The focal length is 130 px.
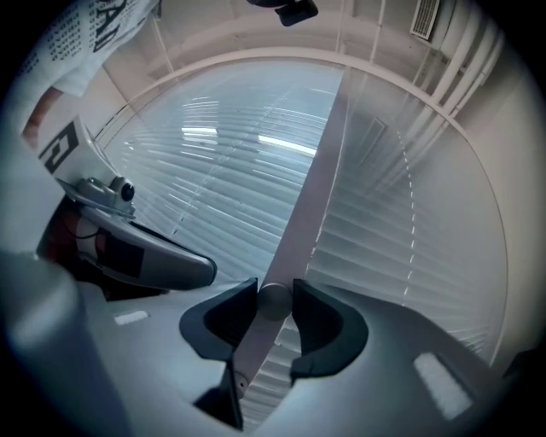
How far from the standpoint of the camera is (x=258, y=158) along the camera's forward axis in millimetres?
211

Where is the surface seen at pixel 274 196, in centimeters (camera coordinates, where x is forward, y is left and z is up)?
(18.3, 0.0, 2.7)

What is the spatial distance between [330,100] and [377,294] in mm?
457

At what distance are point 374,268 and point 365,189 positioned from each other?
0.379 ft

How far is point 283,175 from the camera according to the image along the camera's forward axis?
0.641 feet

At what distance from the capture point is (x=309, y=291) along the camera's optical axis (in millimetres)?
79

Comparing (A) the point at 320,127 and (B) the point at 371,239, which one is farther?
(A) the point at 320,127

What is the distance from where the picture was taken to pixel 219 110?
0.289m

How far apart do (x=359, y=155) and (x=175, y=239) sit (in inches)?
13.37

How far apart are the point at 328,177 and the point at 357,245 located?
9.5 centimetres

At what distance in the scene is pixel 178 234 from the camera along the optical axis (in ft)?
0.559

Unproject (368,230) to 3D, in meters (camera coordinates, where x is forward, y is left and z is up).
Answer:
(0.153, -0.130, -0.020)

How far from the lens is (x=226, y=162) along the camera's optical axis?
0.213m

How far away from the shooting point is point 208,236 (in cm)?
16.7

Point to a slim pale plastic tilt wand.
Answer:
(252, 345)

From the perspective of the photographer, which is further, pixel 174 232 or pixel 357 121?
pixel 357 121

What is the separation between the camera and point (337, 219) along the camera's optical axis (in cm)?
16.1

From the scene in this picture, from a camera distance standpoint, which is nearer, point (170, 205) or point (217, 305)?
point (217, 305)
